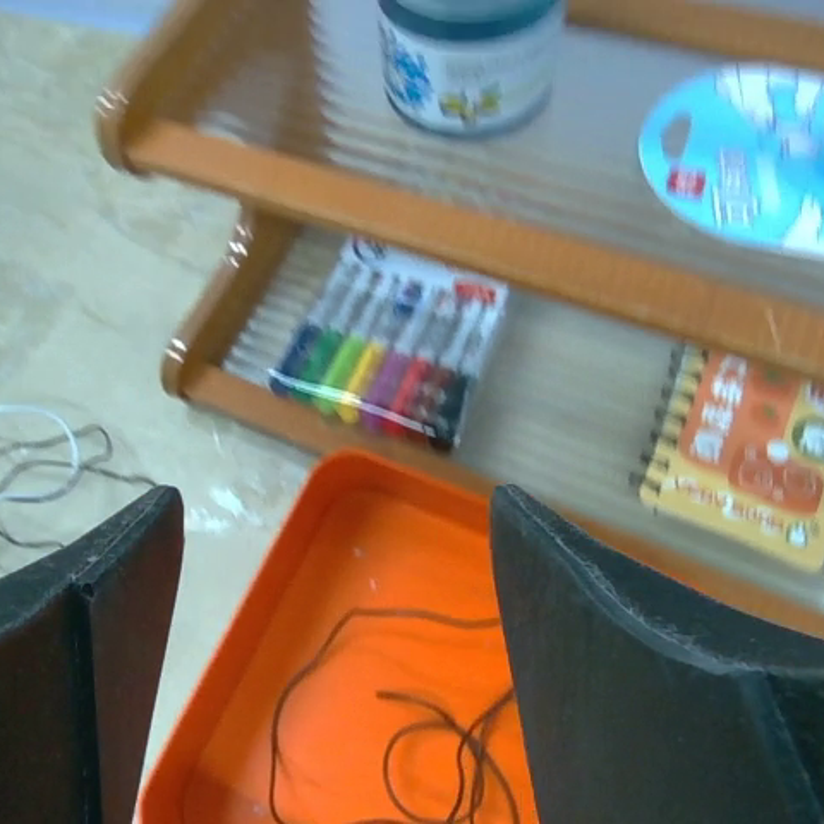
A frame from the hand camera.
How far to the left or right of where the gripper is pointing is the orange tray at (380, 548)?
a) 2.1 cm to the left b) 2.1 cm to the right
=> b
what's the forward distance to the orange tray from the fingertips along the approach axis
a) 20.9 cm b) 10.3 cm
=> b
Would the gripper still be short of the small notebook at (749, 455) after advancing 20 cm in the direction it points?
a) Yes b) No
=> b
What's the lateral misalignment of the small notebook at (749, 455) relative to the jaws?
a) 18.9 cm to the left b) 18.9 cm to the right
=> b
